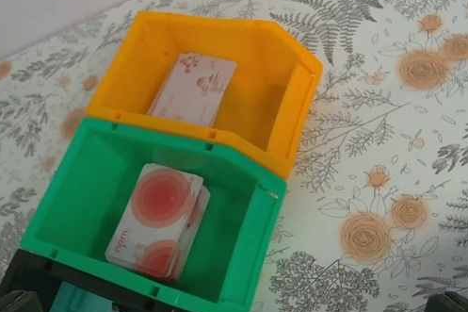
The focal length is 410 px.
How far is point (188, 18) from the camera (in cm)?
37.7
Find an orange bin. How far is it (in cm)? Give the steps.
Location: (270, 89)
Endpoints: (120, 49), (307, 109)
Span in pixels = √((307 - 120)² + (109 - 49)²) = 196 px
Actual span ≈ 18.1 cm
Depth = focal length × actual span / span in pixels = 410 × 18.1 / 196 = 37.9 cm
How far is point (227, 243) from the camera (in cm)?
36.1
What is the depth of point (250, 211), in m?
0.322
